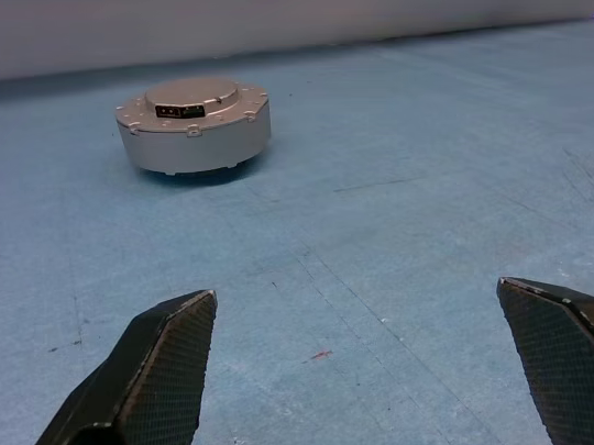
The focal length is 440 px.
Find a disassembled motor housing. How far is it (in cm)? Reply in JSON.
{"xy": [191, 124], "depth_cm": 24.4}
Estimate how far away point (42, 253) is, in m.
0.208
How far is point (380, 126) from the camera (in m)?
0.336
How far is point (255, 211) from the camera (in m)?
0.235
